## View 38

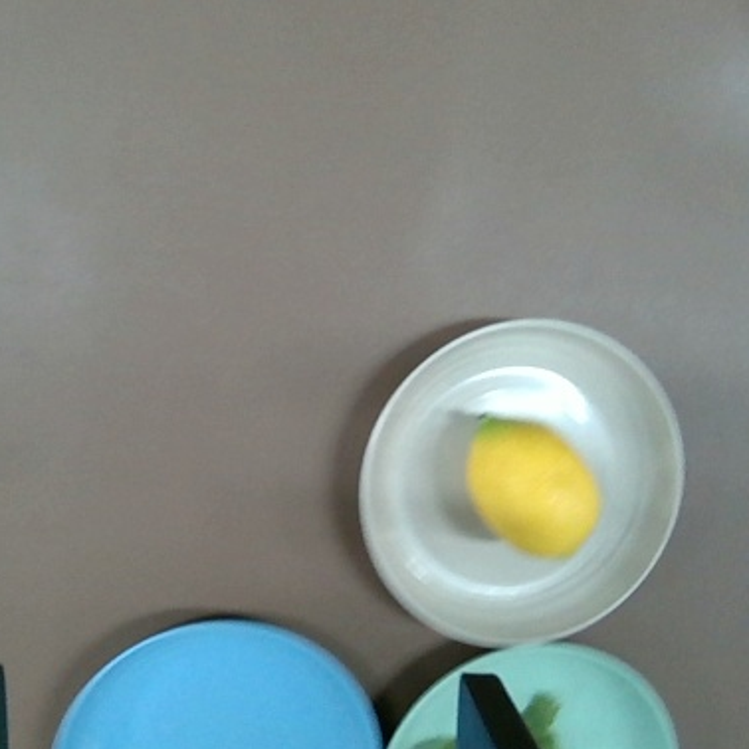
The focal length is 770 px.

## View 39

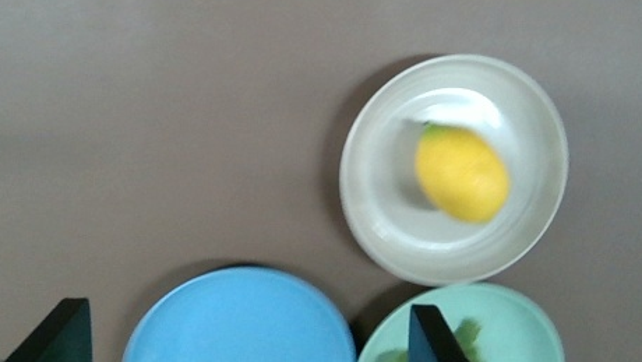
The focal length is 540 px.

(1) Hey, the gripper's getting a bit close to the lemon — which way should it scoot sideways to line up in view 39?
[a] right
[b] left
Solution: a
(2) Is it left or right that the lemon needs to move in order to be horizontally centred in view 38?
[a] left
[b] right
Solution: a
